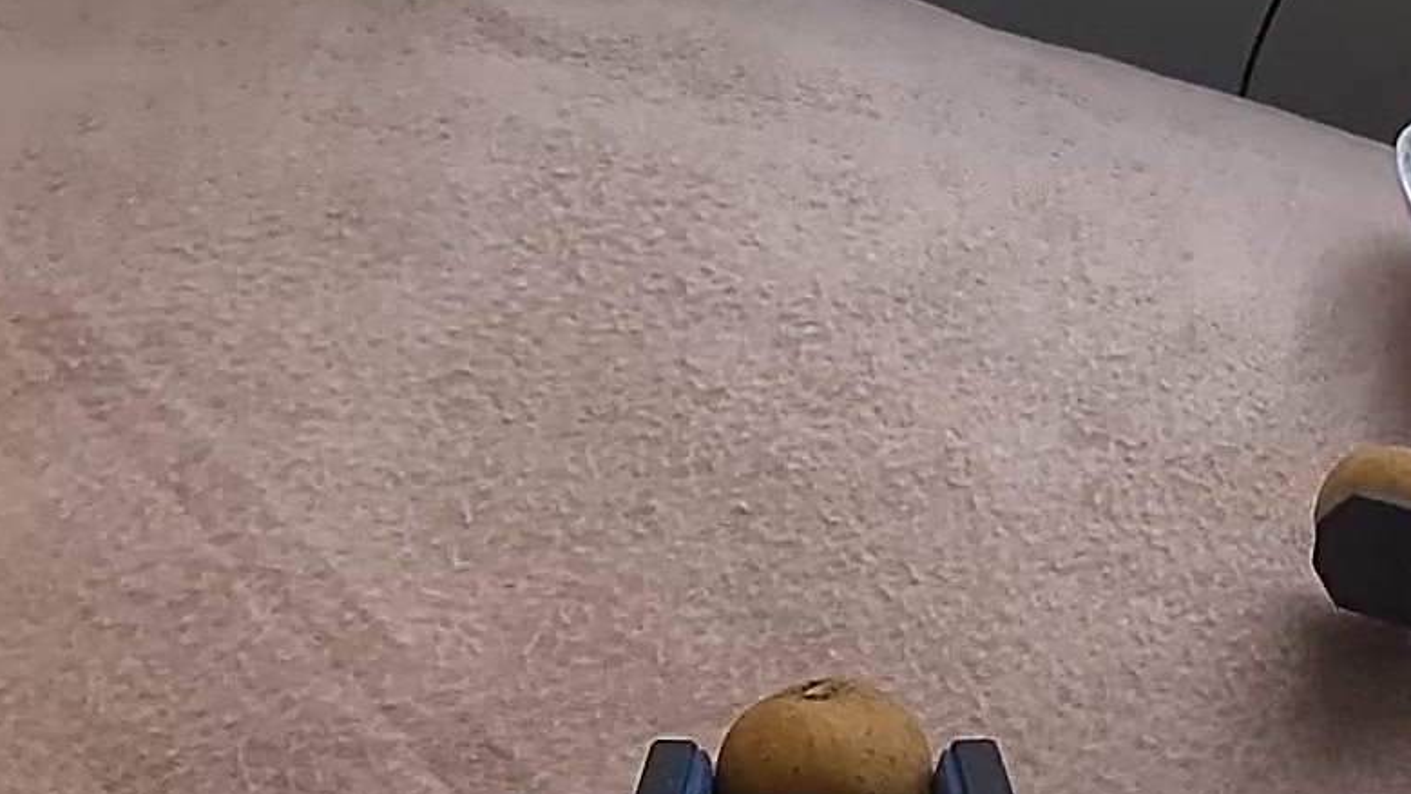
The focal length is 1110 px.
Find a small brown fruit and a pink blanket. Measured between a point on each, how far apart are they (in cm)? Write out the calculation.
Small brown fruit: at (821, 782), depth ≈ 11.4 cm
Pink blanket: at (301, 368), depth ≈ 15.8 cm
Gap in the image plane ≈ 9.4 cm
Depth gap = 15.8 - 11.4 = 4.4 cm
Total distance = √(gap in the image plane² + depth gap²) = √(9.4² + 4.4²) = 10.4 cm
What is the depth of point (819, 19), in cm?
27.0
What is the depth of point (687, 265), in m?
0.196
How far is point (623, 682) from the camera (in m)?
0.142
